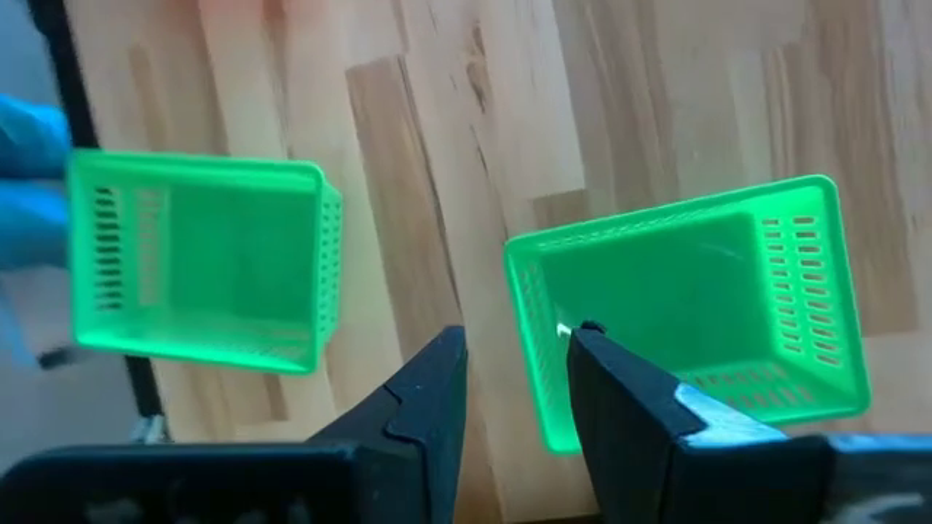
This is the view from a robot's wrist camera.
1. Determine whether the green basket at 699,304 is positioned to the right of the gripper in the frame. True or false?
true
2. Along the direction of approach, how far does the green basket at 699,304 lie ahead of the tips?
about 154 mm
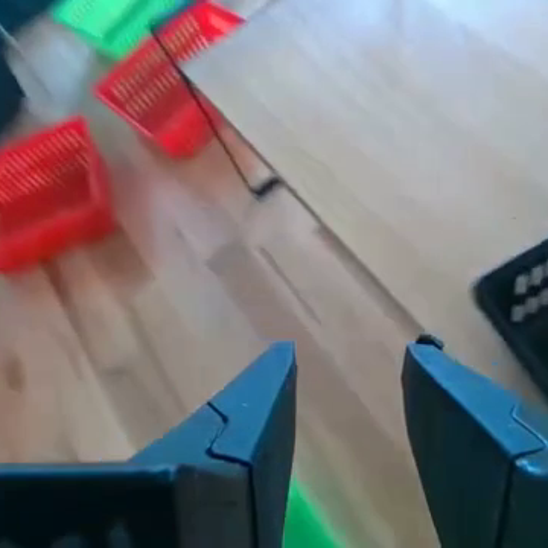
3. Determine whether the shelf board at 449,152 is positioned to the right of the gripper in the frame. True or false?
true
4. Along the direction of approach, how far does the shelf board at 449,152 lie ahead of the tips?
about 180 mm
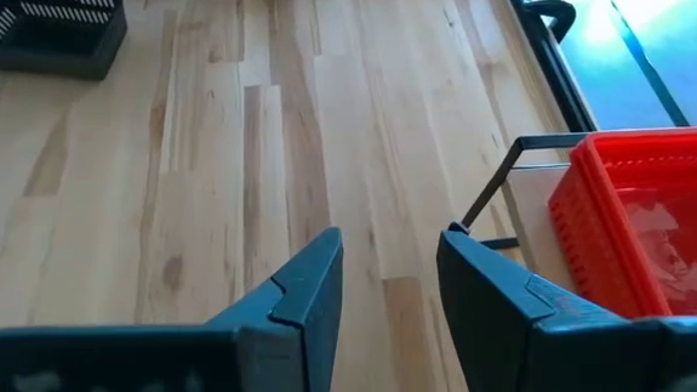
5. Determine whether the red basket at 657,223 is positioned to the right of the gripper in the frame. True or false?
true
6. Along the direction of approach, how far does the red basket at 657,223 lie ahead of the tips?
about 147 mm
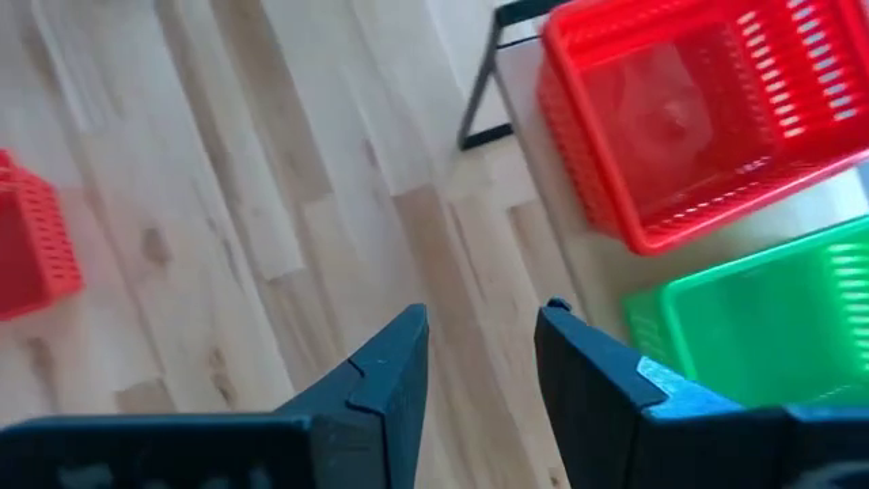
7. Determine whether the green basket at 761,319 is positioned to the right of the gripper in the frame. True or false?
true
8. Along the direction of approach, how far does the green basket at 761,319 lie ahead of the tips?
about 135 mm
